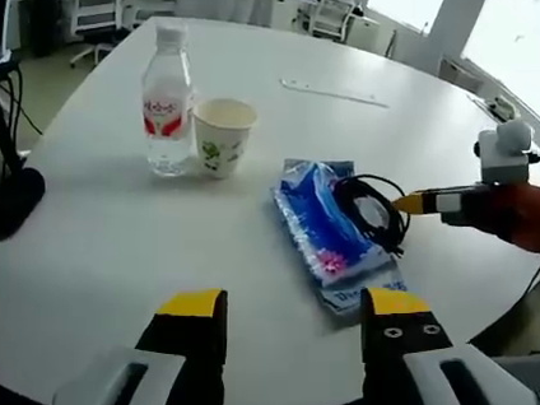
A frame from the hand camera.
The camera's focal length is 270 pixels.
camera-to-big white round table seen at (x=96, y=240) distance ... 233 millimetres.
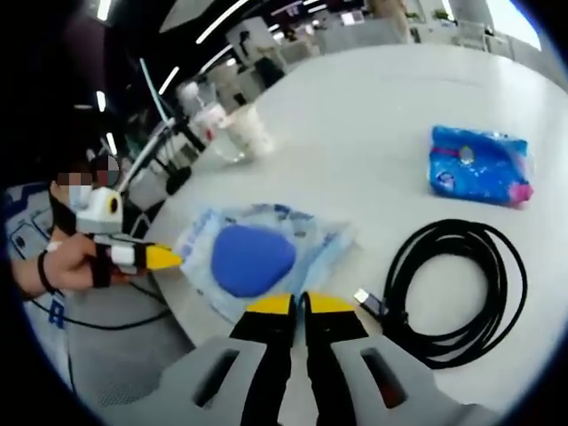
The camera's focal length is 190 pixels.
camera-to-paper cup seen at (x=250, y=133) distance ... 271 millimetres.
